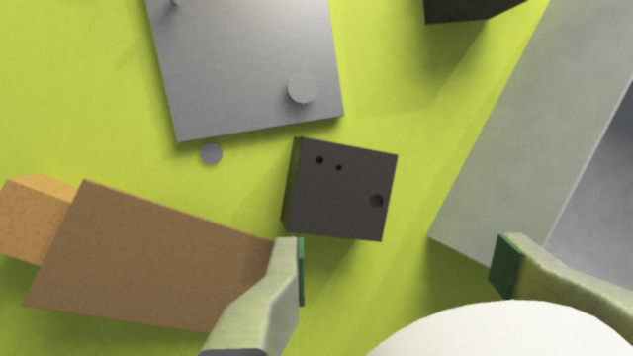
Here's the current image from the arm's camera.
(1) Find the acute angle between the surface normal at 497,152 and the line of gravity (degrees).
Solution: 90°
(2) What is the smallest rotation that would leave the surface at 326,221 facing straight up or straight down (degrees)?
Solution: 0°
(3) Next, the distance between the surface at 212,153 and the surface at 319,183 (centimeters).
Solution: 10 cm
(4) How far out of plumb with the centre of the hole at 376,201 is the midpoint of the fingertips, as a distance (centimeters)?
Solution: 5 cm
